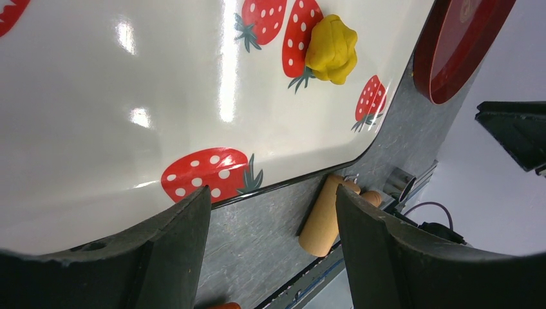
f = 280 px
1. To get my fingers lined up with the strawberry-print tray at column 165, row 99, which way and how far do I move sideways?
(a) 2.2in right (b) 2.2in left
(b)
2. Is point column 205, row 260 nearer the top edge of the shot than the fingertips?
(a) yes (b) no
(b)
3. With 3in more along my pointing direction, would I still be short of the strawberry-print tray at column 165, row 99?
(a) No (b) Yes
(a)
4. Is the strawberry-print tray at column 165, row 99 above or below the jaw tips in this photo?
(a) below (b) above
(b)
